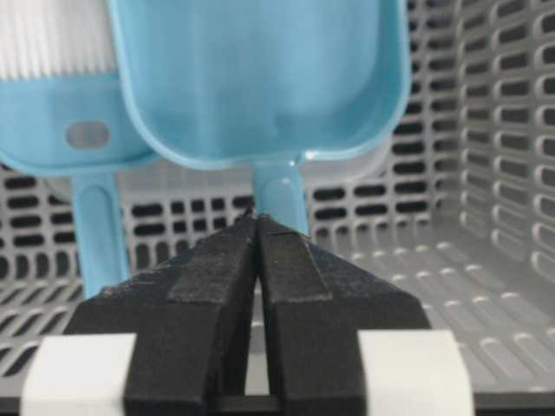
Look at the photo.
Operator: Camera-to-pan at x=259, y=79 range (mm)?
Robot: approximately 291 millimetres
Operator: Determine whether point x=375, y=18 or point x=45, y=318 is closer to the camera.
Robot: point x=375, y=18
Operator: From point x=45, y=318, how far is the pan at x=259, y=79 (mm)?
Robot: approximately 189 millimetres
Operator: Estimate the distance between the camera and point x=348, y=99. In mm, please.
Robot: approximately 290 millimetres
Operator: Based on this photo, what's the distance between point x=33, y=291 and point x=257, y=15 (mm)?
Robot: approximately 228 millimetres
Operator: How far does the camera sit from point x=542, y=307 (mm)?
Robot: approximately 274 millimetres
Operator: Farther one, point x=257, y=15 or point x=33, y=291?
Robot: point x=33, y=291
